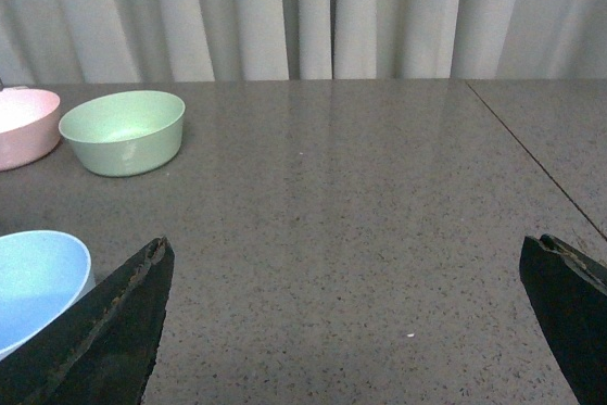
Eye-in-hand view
> Looking at the image, does the blue cup at (12, 291) sit to the right of the end effector? True or false?
false
> would 10 cm of forward travel leave the gripper short of the blue cup at (12, 291)
True or false?
false
> From the hand camera, give the blue cup at (12, 291)'s vertical offset from the gripper centerline. [cm] Leave out the unit. Count up as positive.
-10.7
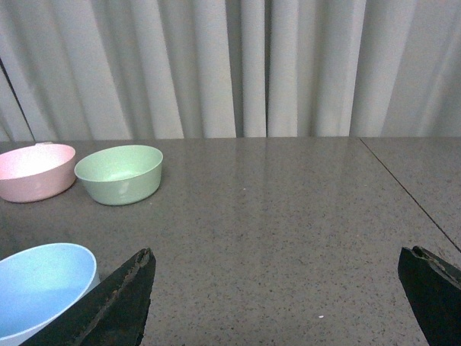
> Looking at the image, does the blue cup at (38, 286) sit to the right of the end effector? True or false?
false
> would 20 cm of forward travel leave the gripper short of the blue cup at (38, 286)
True or false?
false
> From the hand camera, give the blue cup at (38, 286)'s vertical offset from the gripper centerline. [cm] Leave out the unit. Positive means up.
-10.6
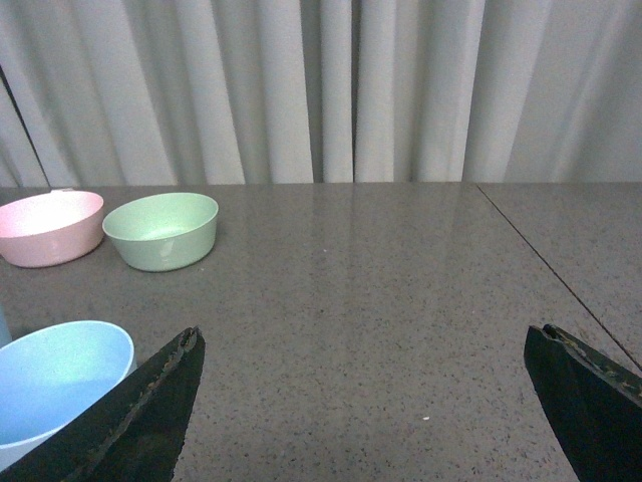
> Looking at the image, does the blue cup at (55, 378) sit to the right of the end effector? True or false?
false
> would 5.2 cm of forward travel leave the gripper short of the blue cup at (55, 378)
True or false?
true
> From the hand camera, give the blue cup at (55, 378)'s vertical offset from the gripper centerline. [cm] Leave out the unit. Positive means up.
-10.7
